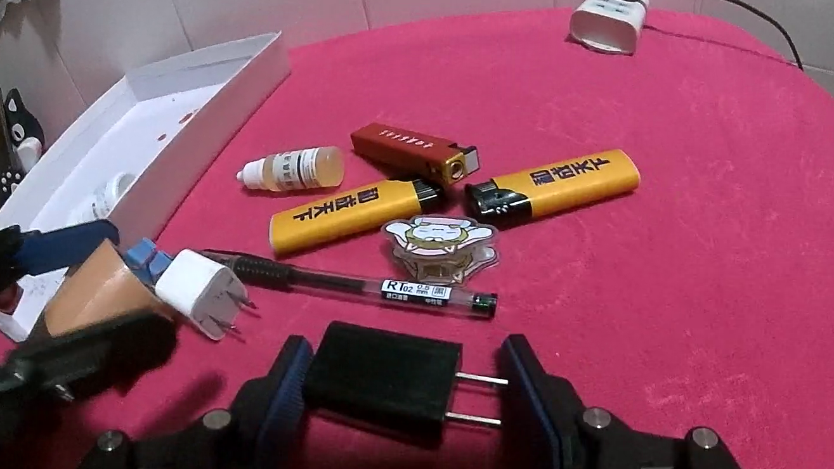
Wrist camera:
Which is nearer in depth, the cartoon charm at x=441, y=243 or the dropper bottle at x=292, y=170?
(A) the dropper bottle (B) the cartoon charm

B

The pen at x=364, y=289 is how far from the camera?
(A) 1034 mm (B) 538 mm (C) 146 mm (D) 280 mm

C

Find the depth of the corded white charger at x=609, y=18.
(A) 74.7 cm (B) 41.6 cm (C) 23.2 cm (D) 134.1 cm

C

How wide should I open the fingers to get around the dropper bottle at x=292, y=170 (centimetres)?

2.0 cm

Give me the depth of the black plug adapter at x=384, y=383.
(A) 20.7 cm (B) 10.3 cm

B

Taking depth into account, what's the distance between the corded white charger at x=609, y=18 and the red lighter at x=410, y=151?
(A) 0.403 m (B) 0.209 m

B

